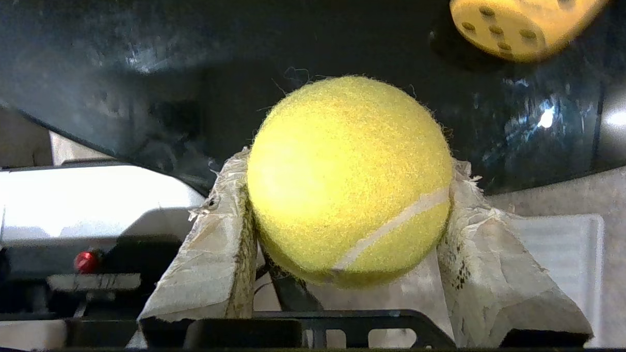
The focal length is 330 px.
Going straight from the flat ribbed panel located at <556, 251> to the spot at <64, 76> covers 77.9 centimeters.
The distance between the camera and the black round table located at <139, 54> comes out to 21.5 centimeters.
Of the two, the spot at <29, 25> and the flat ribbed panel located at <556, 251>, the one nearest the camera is the spot at <29, 25>.
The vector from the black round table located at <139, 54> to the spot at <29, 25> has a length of 7.6 centimeters.
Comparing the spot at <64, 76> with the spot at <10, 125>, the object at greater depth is the spot at <10, 125>.
